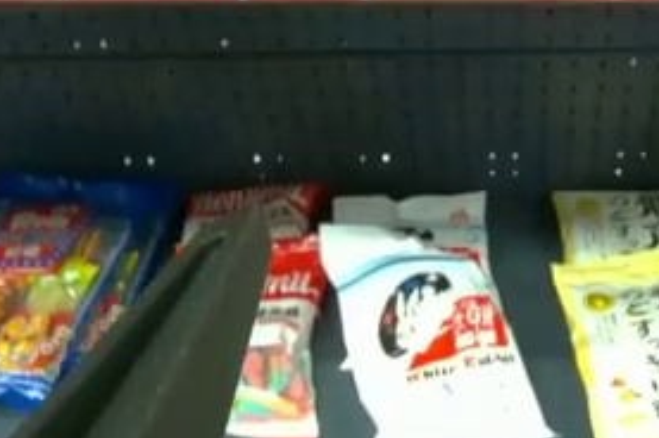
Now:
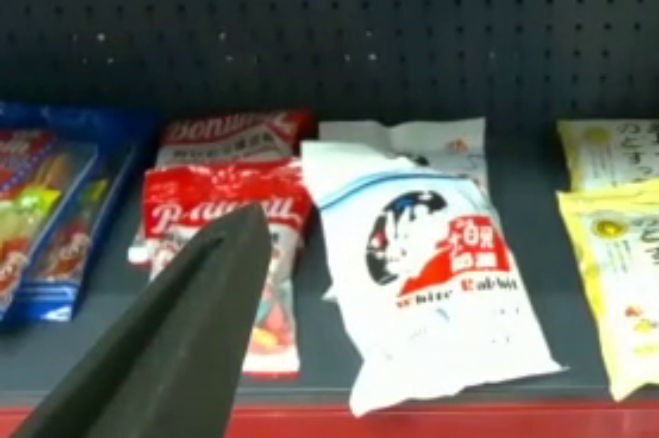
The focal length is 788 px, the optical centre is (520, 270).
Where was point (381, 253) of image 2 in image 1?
[392, 329]
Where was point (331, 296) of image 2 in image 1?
[347, 367]
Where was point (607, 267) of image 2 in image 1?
[596, 339]
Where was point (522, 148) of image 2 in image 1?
[519, 218]
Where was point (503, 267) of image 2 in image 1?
[501, 343]
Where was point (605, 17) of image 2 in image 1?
[596, 104]
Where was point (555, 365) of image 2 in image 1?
[549, 432]
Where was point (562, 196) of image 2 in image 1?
[556, 268]
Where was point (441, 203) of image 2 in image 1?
[446, 284]
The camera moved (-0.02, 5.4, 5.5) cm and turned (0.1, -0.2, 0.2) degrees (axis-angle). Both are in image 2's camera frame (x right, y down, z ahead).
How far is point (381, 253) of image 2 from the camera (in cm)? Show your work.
Same point in image 1: (392, 329)
Lens distortion: small
With the camera's turn undone = (392, 329) rotated by (-0.1, 0.2, -0.2) degrees = (395, 331)
Disparity in y = 331 - 253 = 78 px
Pixels from centre = 331 - 270 = 61 px
Depth = (focal length * move down - pixels from centre * move ahead) / disparity = (788 * 5.4 - 61 * 5.5) / 78 = (4255.2 - 335.5) / 78 = 3919.7 / 78 = 50.3 cm
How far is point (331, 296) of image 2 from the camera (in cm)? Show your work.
Same point in image 1: (347, 367)
Lens distortion: small
With the camera's turn undone = (347, 367) rotated by (-0.1, 0.2, -0.2) degrees = (350, 369)
Disparity in y = 369 - 296 = 73 px
Pixels from centre = 369 - 270 = 99 px
Depth = (focal length * move down - pixels from centre * move ahead) / disparity = (788 * 5.4 - 99 * 5.5) / 73 = (4255.2 - 544.5) / 73 = 3710.7 / 73 = 50.8 cm
